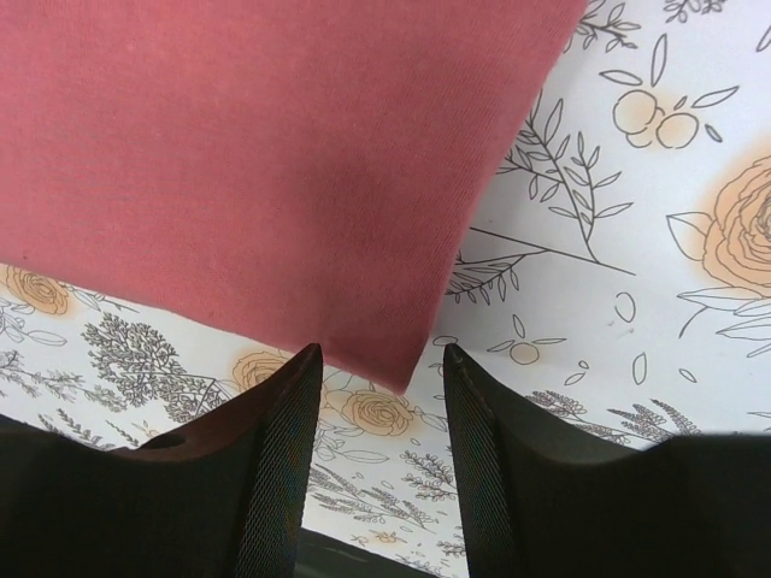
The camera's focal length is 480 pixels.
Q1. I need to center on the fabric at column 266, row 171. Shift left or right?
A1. left

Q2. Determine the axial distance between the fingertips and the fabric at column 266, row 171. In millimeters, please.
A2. 20

